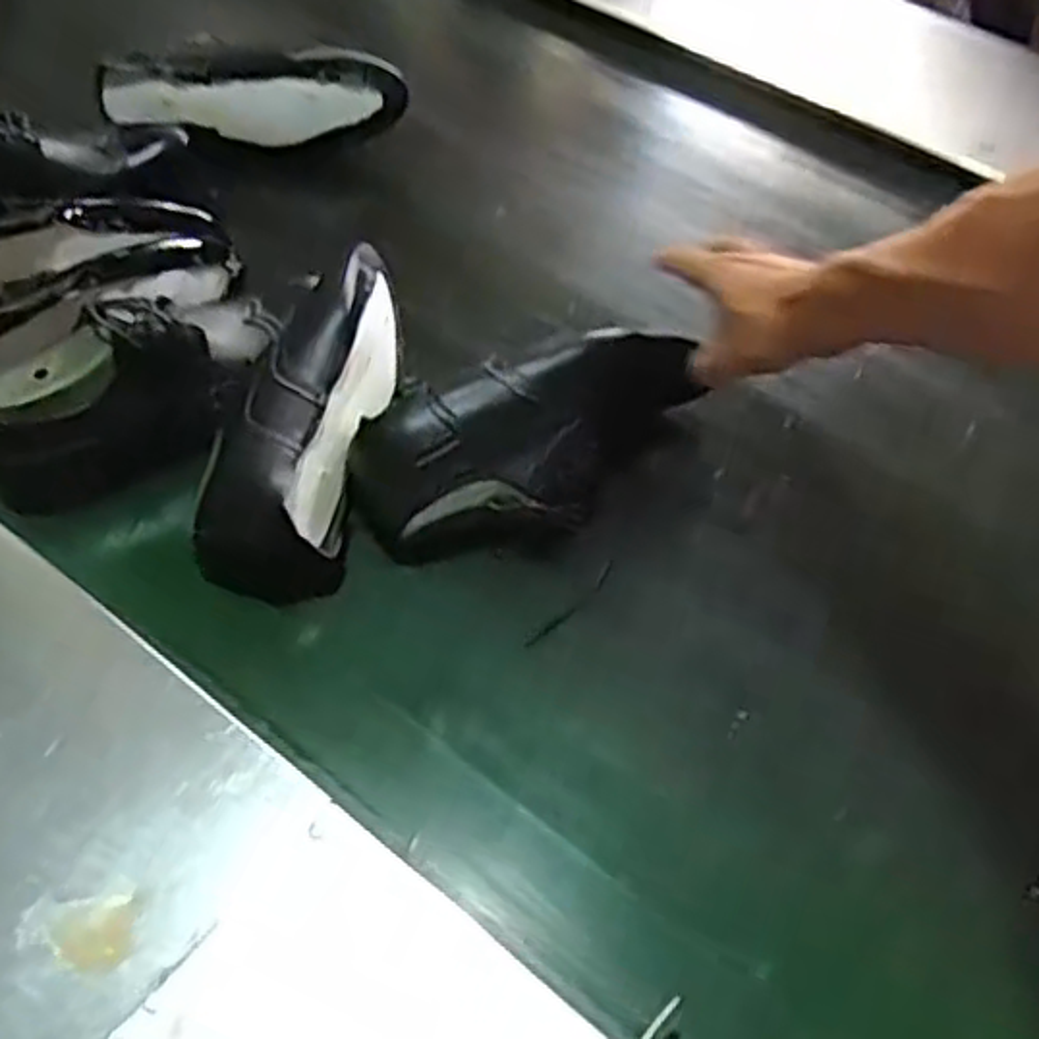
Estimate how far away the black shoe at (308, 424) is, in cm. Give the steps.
Edges: (358, 243), (257, 599)
Physical size parallel to the image plane ≈ 25.2 cm
Size in pixels = √((358 − 257)² + (599 − 243)²) = 370 px
Focal length ≈ 1090 px
Depth = focal length × physical size ÷ size in pixels = 1090 × 25.2 ÷ 370 = 74.2 cm
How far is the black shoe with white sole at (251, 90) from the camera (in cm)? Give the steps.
Edges: (96, 90), (409, 100)
Physical size parallel to the image plane ≈ 27.6 cm
Size in pixels = √((409 − 96)² + (100 − 90)²) = 313 px
Depth = focal length × physical size ÷ size in pixels = 1090 × 27.6 ÷ 313 = 96.1 cm
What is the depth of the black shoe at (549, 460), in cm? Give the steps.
Edges: (356, 498), (706, 389)
Physical size parallel to the image plane ≈ 24.4 cm
Size in pixels = √((706 − 356)² + (498 − 389)²) = 367 px
Depth = focal length × physical size ÷ size in pixels = 1090 × 24.4 ÷ 367 = 72.5 cm
